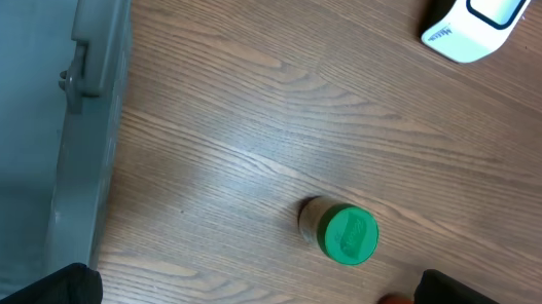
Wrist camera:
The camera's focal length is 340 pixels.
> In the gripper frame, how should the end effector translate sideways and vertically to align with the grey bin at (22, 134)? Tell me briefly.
It's 254 millimetres left and 54 millimetres down.
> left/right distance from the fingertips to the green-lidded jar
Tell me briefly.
It comes to 89 millimetres right.
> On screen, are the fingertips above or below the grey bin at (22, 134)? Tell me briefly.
The fingertips appear below the grey bin at (22, 134) in the picture.
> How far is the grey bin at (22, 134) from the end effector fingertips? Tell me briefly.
My estimate: 372 millimetres.
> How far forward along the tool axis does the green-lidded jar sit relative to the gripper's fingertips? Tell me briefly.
225 millimetres in the pointing direction.
